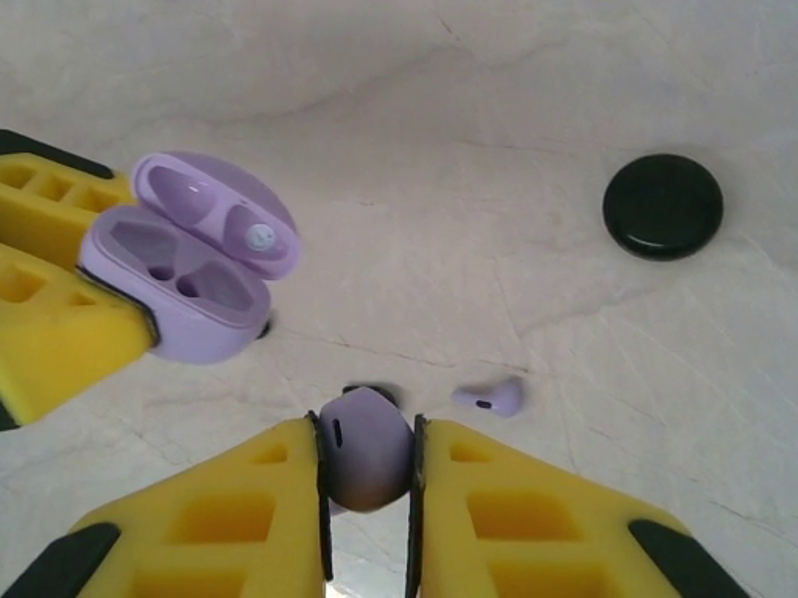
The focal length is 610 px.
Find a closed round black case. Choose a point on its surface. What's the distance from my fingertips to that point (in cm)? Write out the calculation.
Where the fingertips would meet: at (370, 457), depth: about 9.3 cm
Closed round black case: at (663, 206), depth: about 26.9 cm
Forward = object depth - fingertip depth = 26.9 - 9.3 = 17.6 cm
Right of the fingertips: about 13.2 cm
Down from the fingertips: about -4.4 cm
Distance = sqrt(forward^2 + right^2 + down^2) = sqrt(17.6^2 + 13.2^2 + (-4.4)^2) = 22.4 cm
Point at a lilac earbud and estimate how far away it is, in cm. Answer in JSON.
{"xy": [368, 450], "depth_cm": 8.2}
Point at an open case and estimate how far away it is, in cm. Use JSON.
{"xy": [187, 263], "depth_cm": 15.0}
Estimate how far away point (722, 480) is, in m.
0.247
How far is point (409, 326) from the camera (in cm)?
32.2
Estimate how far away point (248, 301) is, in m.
0.154
